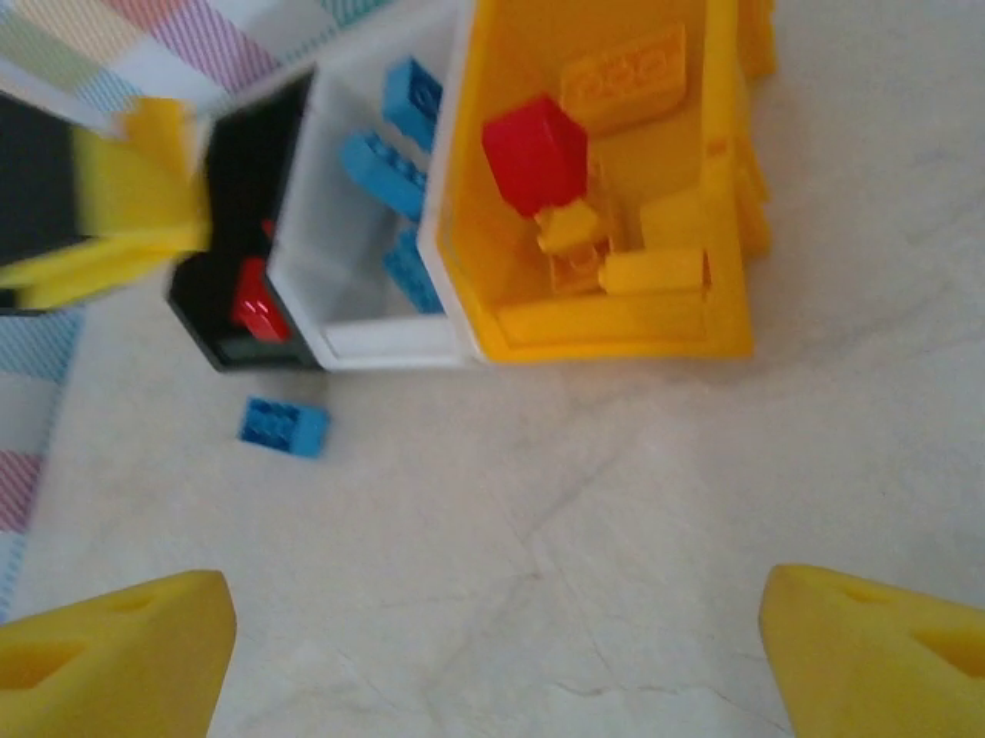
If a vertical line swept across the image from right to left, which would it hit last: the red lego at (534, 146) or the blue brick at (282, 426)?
The blue brick.
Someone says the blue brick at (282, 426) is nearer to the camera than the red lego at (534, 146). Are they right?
No.
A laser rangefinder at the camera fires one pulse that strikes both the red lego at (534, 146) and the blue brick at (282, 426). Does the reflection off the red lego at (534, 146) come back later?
No.
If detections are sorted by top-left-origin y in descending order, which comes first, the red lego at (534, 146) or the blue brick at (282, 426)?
The blue brick.
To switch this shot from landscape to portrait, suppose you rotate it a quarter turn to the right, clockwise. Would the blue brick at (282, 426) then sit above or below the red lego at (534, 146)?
Above.
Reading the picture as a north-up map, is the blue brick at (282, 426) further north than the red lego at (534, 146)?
No.
